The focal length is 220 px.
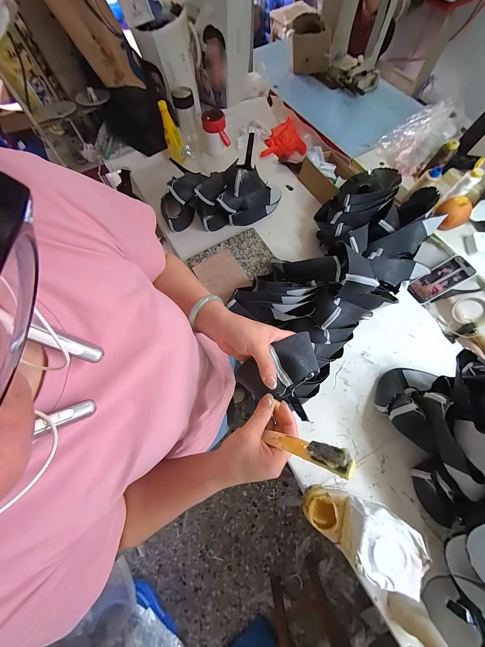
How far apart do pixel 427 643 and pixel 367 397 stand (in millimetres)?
444

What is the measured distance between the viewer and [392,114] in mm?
1059

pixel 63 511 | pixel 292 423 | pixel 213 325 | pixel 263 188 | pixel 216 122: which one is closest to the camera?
pixel 63 511

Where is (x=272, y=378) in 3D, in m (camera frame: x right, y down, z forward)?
(0.039, 0.072, 0.281)

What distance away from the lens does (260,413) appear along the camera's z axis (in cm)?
27.9

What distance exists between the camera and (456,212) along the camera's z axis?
0.643m

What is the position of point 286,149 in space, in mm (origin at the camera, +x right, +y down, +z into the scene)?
(199, -790, 976)

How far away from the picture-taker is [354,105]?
3.429 ft

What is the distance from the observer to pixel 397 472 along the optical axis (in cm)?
55.9

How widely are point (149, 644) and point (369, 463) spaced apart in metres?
1.062

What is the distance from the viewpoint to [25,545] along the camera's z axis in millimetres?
152

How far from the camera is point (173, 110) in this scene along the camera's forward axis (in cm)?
88.7

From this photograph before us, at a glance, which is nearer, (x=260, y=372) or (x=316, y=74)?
(x=260, y=372)

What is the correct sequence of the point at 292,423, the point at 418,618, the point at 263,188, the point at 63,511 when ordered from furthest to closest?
the point at 263,188 → the point at 418,618 → the point at 292,423 → the point at 63,511

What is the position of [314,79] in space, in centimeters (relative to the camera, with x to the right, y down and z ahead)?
(35.0, -119.4, 105.2)

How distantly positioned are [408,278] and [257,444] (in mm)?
682

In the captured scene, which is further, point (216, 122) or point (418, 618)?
point (216, 122)

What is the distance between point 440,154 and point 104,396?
1.099 metres

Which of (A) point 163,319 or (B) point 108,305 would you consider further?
(A) point 163,319

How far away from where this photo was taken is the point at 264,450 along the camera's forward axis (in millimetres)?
260

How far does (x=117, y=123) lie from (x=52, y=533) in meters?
1.236

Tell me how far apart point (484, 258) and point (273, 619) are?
1.631 meters

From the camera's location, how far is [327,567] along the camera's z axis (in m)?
1.031
